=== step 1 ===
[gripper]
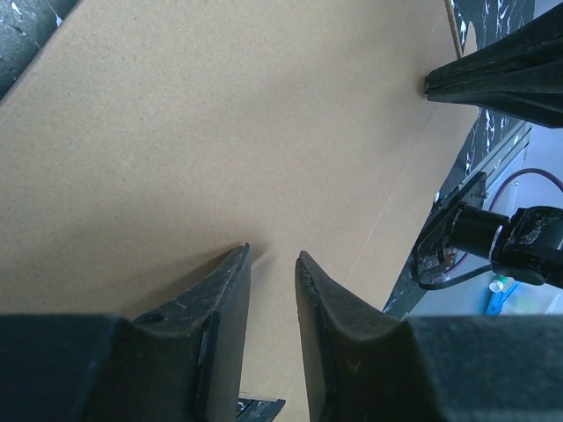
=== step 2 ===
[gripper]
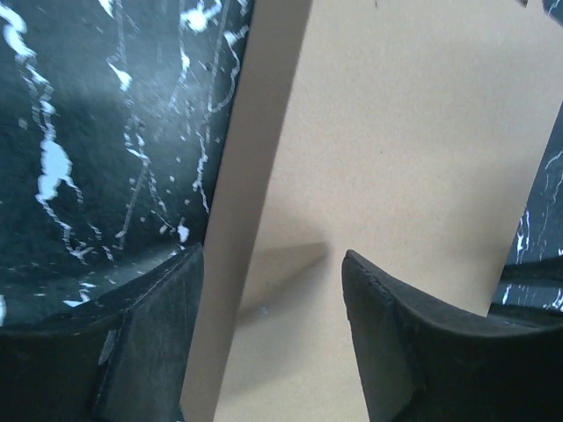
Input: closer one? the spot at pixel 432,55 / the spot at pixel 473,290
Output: The spot at pixel 432,55
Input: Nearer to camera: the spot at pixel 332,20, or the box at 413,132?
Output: The spot at pixel 332,20
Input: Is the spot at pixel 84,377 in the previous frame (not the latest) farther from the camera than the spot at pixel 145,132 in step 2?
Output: No
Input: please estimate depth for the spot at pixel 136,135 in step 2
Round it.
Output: ~17 centimetres
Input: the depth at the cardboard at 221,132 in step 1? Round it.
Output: ~13 centimetres
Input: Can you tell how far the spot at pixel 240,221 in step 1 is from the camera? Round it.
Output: ~14 centimetres
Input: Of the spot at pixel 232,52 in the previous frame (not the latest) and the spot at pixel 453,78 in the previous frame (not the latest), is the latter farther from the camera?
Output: Yes
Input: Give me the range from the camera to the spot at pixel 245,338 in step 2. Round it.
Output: ~15 centimetres
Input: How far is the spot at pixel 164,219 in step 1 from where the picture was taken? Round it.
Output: ~12 centimetres
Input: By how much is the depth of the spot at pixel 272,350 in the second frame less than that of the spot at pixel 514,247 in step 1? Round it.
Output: 23 centimetres
